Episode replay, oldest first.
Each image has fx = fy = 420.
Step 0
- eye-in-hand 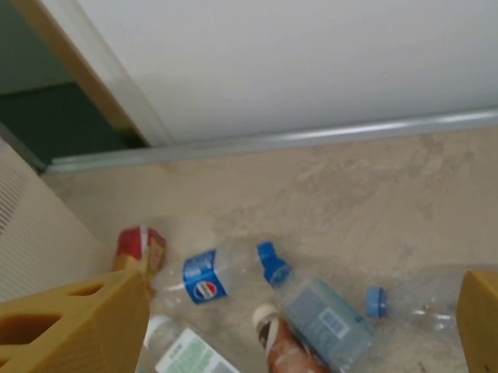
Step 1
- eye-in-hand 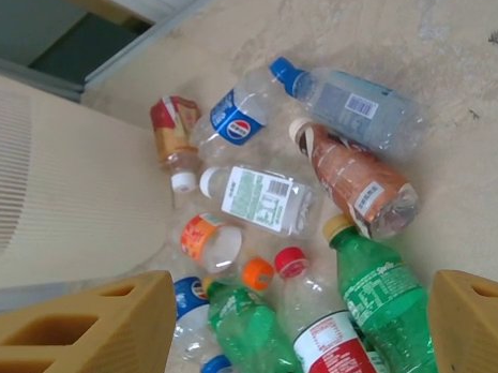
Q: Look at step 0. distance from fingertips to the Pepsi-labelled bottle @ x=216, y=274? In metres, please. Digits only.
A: 0.449
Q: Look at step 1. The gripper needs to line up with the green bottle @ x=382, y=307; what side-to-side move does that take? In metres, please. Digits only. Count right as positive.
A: +0.061
